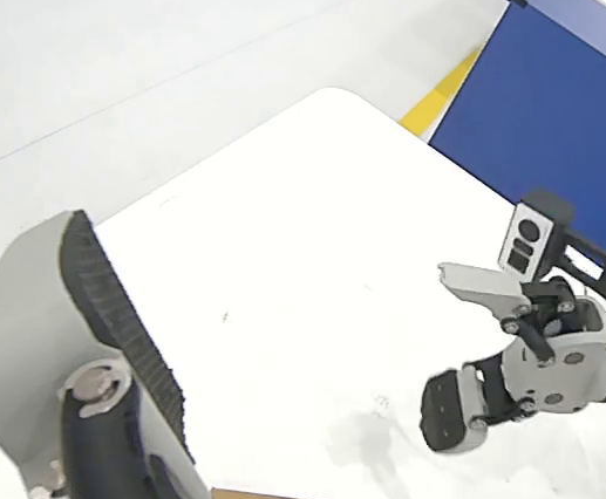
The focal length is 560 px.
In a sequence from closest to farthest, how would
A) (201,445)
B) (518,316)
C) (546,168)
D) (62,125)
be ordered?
(518,316) → (201,445) → (546,168) → (62,125)

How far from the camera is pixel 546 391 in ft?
1.03

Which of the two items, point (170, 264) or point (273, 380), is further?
point (170, 264)

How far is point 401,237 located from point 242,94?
1.35 m

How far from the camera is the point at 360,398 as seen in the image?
52.7 cm

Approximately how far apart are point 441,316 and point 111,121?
4.282 ft

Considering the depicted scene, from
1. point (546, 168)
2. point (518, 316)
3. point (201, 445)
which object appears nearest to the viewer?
point (518, 316)

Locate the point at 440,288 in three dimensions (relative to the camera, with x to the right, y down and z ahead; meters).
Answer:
(0.159, 0.046, 0.644)

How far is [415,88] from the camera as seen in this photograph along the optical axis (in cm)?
227.1

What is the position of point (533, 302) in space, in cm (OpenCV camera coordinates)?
(13.2, 3.1, 30.8)

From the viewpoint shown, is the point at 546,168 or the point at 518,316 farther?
the point at 546,168

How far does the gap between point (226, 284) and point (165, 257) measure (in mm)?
62

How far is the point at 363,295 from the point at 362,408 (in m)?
0.13

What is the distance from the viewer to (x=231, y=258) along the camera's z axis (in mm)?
586

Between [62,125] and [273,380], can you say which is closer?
[273,380]

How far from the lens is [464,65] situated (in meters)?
2.55

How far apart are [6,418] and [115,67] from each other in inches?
73.45

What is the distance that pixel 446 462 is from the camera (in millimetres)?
509

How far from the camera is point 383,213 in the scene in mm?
693

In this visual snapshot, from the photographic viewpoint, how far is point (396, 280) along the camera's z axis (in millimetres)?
632

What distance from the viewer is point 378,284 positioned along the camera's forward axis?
2.039 ft

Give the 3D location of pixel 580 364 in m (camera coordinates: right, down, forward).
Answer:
(0.157, 0.067, 0.299)

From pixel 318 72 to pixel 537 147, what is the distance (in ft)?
3.79
